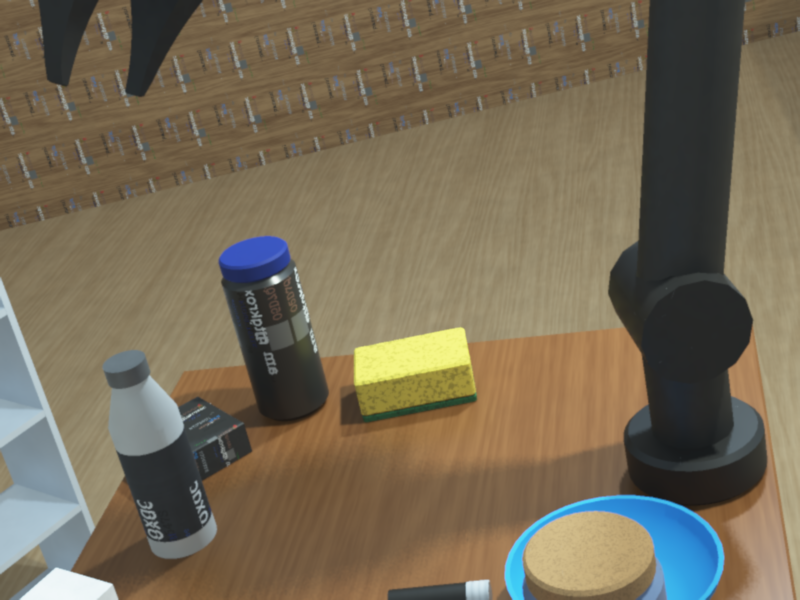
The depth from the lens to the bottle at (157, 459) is 91 centimetres.
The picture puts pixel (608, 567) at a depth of 64 centimetres.
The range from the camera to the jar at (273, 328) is 105 centimetres.
